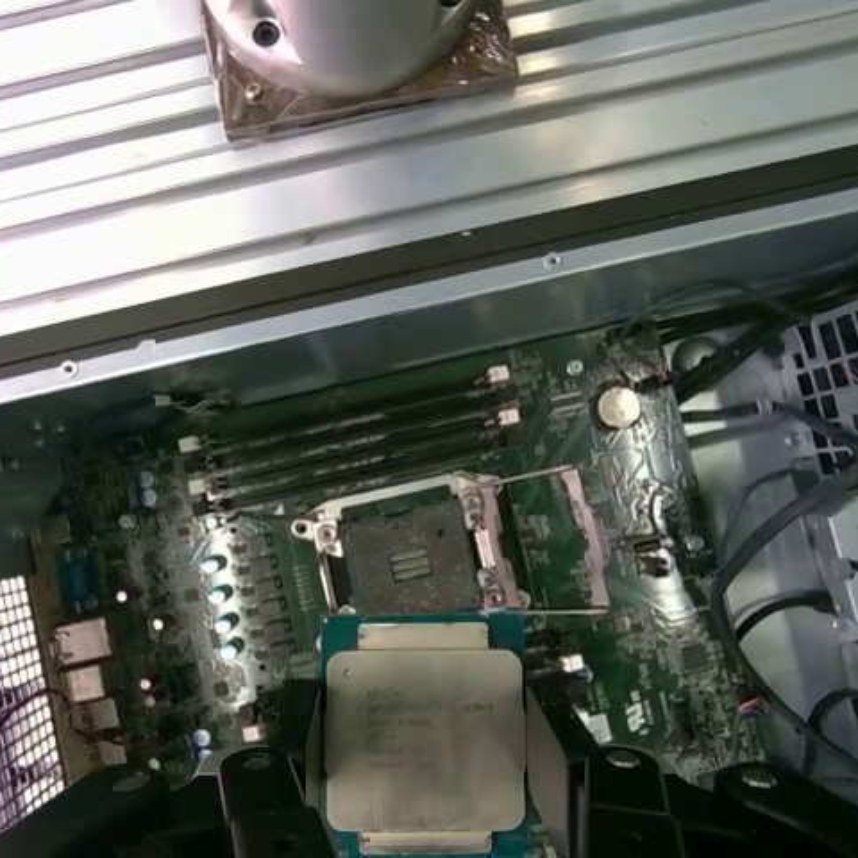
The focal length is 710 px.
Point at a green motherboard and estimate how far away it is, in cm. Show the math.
Pixel: (565, 419)
Opposite edges: (109, 633), (709, 547)
Span in the image = √((709 − 109)² + (633 − 547)²) = 606 px
Real span ≈ 28.3 cm
Depth = focal length × real span / span in the image = 710 × 28.3 / 606 = 33.2 cm
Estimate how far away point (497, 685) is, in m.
0.153
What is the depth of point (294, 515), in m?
0.341
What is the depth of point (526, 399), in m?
0.343
